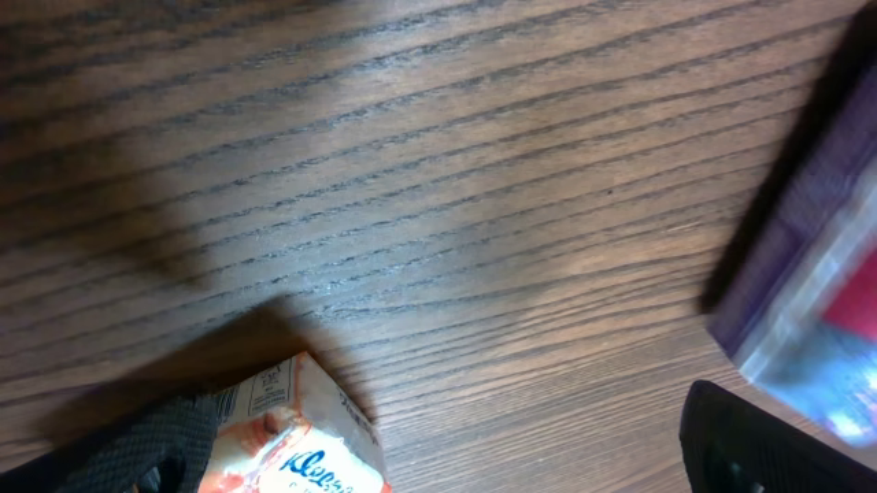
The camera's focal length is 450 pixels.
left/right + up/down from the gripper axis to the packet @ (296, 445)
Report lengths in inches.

left 1.4 in, then down 0.8 in

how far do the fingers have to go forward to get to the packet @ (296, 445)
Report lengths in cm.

roughly 0.6 cm

